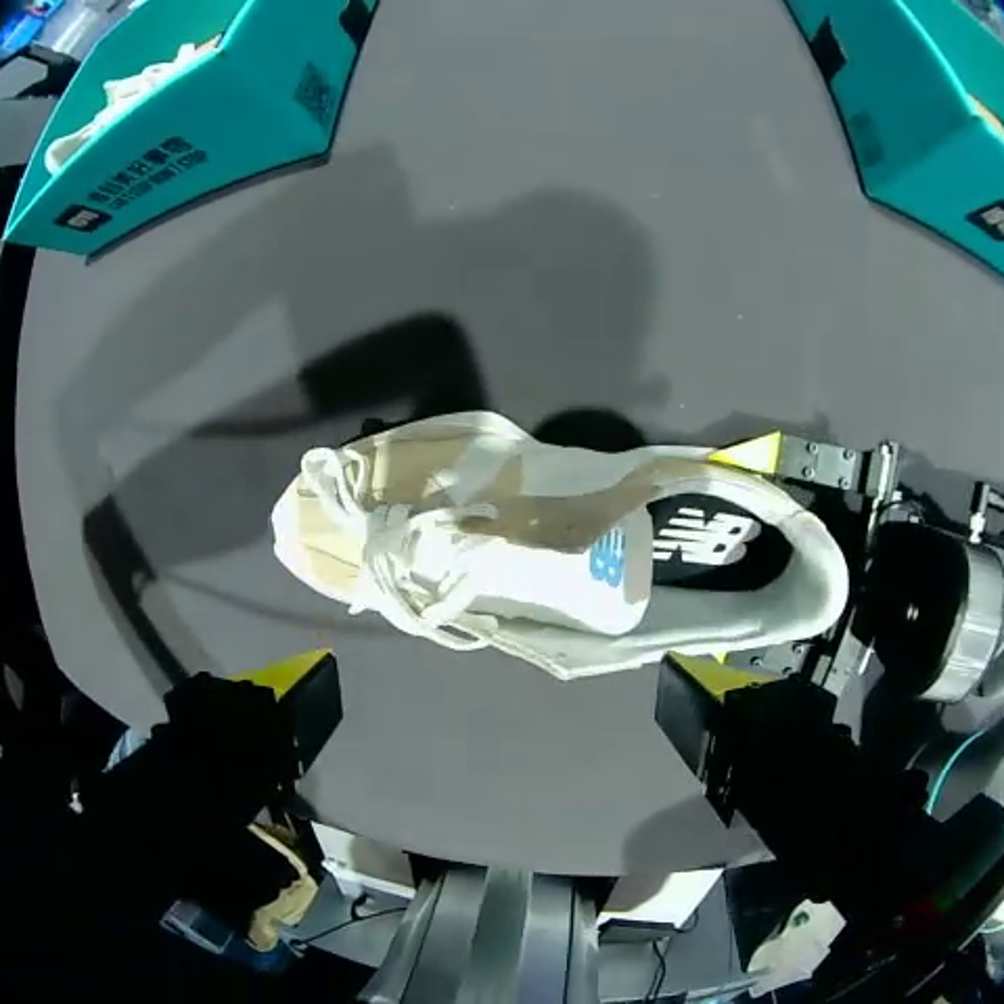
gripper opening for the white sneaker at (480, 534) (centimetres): 9.2
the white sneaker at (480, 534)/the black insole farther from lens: black insole
